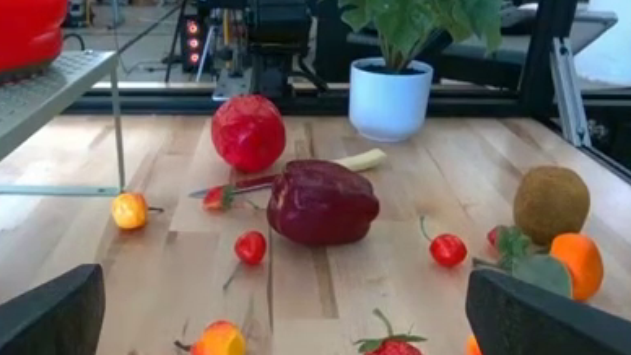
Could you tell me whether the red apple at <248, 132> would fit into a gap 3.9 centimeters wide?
No.
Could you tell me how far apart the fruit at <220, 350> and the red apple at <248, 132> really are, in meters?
0.283 meters.
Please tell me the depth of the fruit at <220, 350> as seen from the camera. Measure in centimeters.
29.3 centimeters.
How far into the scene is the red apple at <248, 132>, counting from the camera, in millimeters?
532 millimeters.
